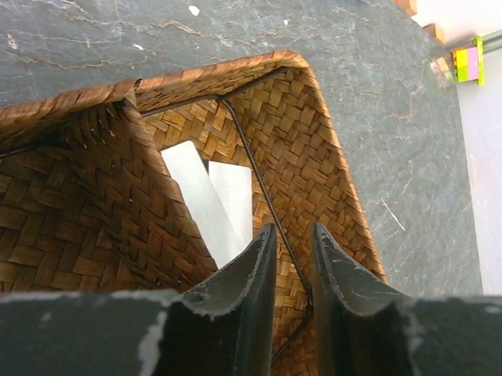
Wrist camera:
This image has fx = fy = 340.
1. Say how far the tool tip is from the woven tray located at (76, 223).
The woven tray located at (76, 223) is 10.5 cm away.
